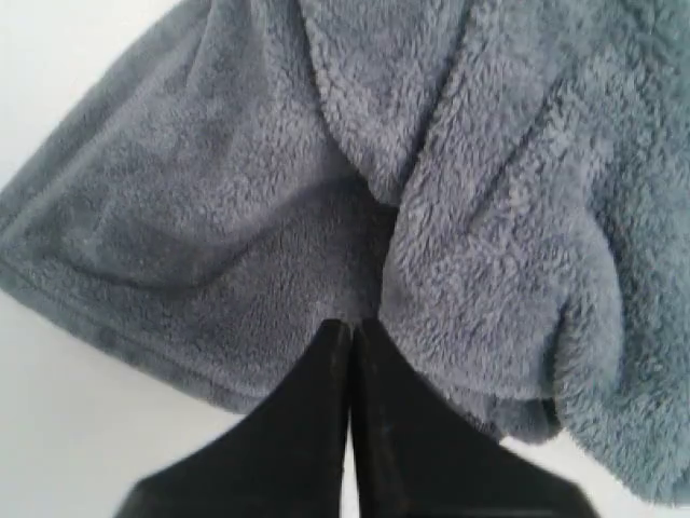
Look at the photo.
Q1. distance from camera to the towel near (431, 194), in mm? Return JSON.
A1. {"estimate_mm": 163}

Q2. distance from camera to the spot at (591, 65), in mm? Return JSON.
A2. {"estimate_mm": 150}

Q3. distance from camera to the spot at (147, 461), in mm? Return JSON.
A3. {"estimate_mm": 257}

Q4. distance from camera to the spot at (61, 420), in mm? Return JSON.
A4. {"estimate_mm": 263}

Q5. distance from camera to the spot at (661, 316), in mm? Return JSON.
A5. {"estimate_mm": 152}

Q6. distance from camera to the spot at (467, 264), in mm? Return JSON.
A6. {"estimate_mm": 160}

